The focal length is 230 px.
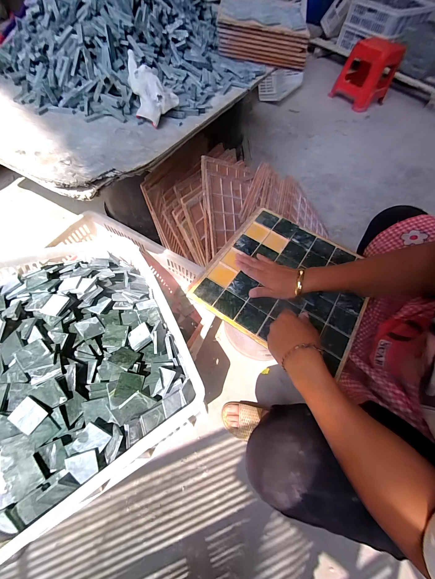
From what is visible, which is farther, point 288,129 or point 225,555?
point 288,129

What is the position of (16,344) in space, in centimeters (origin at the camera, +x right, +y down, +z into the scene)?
(-40.2, 11.0, 45.9)

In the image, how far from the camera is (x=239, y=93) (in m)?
0.676

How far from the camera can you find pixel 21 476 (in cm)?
37.8

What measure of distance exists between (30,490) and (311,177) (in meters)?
1.516

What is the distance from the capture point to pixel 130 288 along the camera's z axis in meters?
0.597

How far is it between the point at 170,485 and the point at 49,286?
0.581 metres

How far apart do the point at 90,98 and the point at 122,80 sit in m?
0.084

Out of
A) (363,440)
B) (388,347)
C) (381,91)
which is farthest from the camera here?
(381,91)

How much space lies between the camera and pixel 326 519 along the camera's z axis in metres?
0.274

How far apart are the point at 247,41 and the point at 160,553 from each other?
56.49 inches

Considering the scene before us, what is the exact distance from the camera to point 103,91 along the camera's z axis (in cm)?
53.4

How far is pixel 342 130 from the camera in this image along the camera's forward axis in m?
1.516

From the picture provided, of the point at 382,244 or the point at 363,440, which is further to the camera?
the point at 382,244

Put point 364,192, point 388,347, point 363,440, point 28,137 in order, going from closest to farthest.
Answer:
point 363,440
point 388,347
point 28,137
point 364,192

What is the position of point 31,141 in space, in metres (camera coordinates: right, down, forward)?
(-0.386, -0.308, 0.478)

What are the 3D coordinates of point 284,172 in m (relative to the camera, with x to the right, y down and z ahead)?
(0.363, -0.632, 1.239)

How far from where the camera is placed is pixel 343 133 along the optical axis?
1495 mm

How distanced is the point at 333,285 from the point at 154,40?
0.762 metres

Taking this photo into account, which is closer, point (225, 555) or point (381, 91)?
point (225, 555)

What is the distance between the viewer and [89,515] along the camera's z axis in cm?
53.5

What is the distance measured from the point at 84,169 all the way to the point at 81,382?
427mm

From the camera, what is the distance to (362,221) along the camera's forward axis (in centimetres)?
109.6
